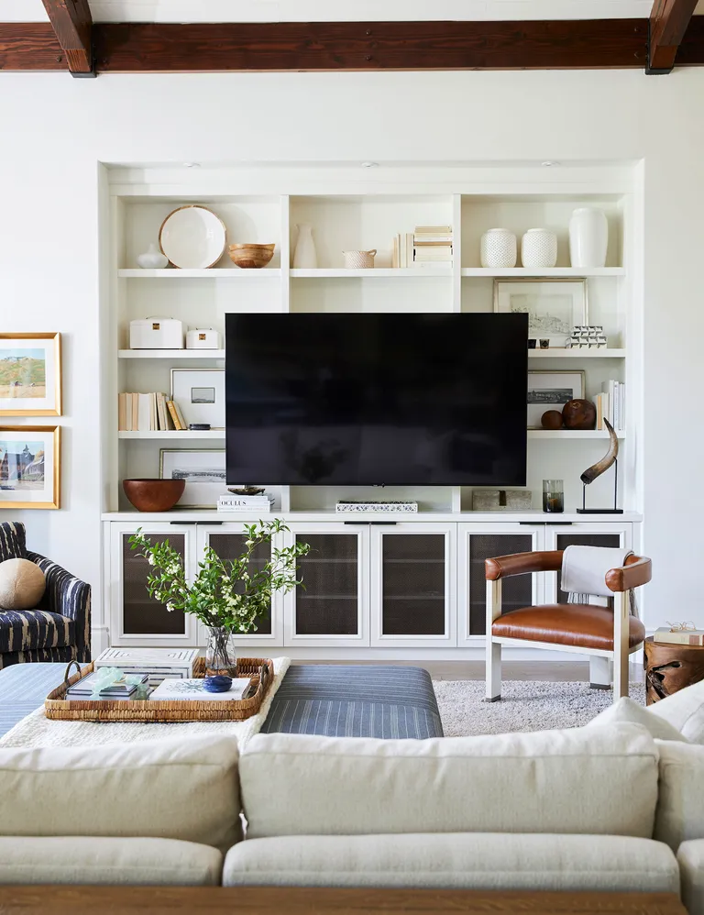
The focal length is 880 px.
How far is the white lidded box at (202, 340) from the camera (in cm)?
516.4
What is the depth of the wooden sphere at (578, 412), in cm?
508.6
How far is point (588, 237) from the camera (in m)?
5.051
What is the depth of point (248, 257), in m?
5.090
